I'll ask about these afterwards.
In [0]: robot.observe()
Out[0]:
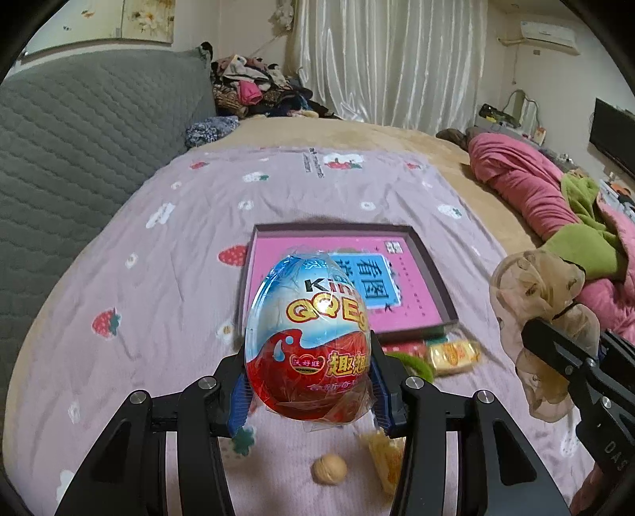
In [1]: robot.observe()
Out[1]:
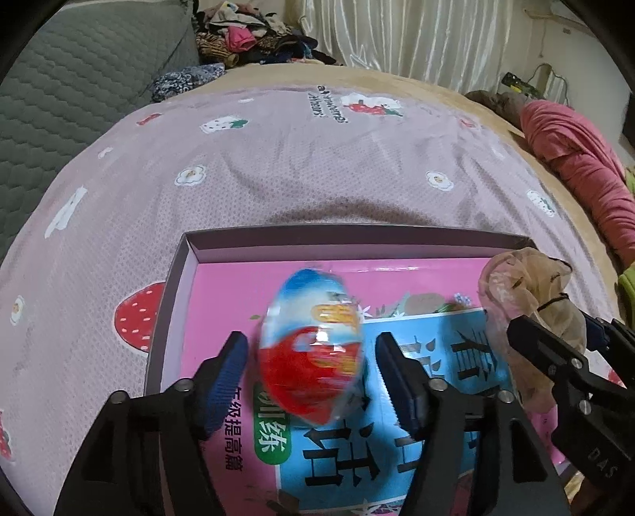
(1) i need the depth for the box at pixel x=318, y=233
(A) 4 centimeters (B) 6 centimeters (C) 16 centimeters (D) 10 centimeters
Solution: (C)
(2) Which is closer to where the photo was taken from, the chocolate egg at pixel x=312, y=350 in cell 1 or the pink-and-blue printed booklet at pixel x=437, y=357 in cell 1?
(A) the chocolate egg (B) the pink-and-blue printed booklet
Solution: (A)
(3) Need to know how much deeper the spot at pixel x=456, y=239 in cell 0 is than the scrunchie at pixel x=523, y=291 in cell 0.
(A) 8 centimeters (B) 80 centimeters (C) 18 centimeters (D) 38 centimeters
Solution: (D)
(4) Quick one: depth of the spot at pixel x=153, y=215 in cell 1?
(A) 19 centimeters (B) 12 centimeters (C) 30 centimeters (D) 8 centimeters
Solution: (A)
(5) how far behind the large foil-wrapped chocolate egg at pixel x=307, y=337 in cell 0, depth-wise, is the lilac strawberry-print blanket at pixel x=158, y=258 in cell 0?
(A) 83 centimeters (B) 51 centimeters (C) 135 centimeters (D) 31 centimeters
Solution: (D)
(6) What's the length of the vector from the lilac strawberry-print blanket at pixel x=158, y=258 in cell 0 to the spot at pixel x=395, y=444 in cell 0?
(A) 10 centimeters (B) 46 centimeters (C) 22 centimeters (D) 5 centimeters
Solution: (B)
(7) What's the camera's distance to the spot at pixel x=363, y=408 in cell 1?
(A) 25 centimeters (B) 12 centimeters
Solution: (B)
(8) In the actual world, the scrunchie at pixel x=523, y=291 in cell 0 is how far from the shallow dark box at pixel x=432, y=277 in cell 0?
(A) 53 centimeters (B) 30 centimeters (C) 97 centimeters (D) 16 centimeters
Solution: (B)
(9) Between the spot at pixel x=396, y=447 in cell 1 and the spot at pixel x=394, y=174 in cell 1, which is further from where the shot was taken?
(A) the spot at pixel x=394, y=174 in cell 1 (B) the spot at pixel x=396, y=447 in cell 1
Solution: (A)
